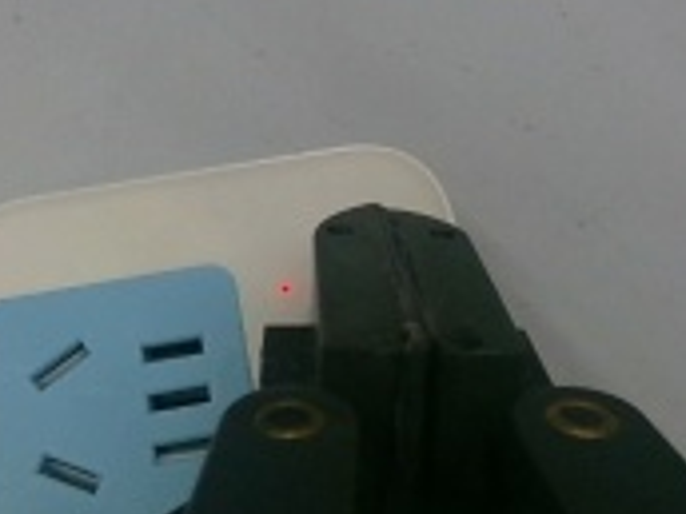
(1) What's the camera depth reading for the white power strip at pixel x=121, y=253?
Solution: About 11.3 centimetres.
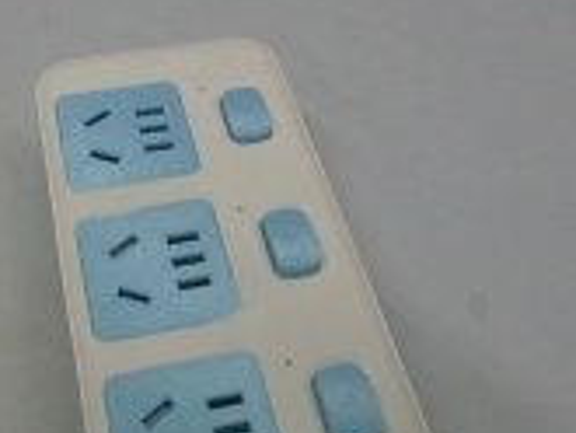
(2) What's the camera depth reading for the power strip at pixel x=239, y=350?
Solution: About 16.6 centimetres.
